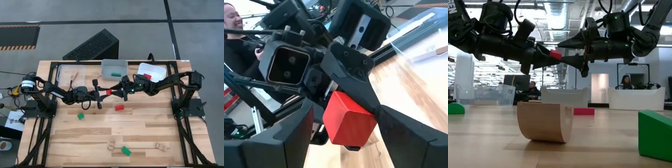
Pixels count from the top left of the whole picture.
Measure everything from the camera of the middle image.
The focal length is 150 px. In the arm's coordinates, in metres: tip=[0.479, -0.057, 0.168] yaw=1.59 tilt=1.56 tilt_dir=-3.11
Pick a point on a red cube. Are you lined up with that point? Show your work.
Red cube: pixel (347, 118)
Where the gripper would land if it went straight down: (346, 109)
Offset right in the picture ≈ -0.002 m
Offset up in the picture ≈ -0.006 m
Picture right, in the arm's axes = (cos(yaw), sin(yaw)) = (cos(1.59), sin(1.59)) = (-0.019, 1.000)
Picture up, in the arm's axes = (-sin(yaw), cos(yaw)) = (-1.000, -0.019)
Move = offset right × picture right + offset up × picture up = -0.002 × (-0.019, 1.000) + (-0.006) × (-1.000, -0.019) = (0.006, -0.002) m
Target = tip + move = (0.479, -0.057) + (0.006, -0.002) = (0.485, -0.059) m
Length of the move = √(0.006² + (-0.002)²) = 0.006 m
Lined up (within 0.02 m)? 0.006 < 0.02, so yes
